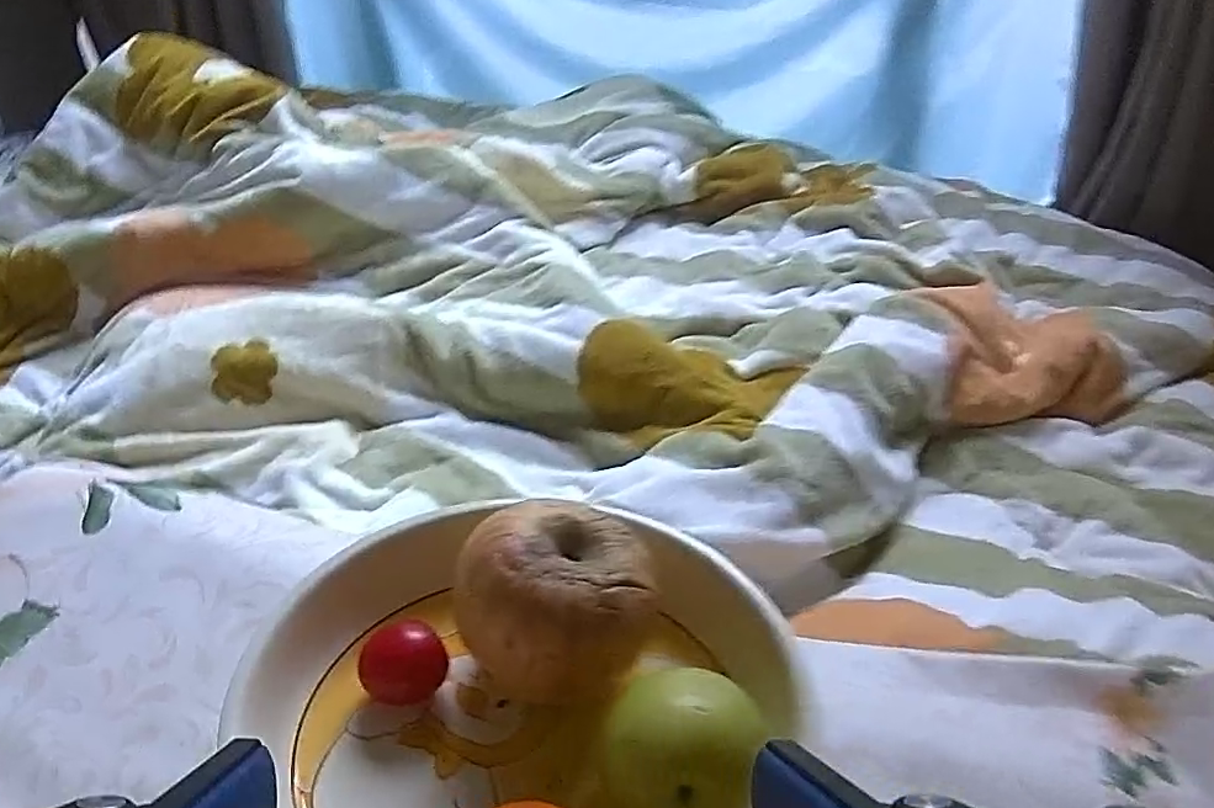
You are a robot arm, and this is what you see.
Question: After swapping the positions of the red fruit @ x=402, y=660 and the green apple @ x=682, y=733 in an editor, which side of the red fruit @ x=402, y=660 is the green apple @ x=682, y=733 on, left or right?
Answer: left

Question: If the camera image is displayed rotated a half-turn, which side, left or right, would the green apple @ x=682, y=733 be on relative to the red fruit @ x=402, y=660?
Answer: left

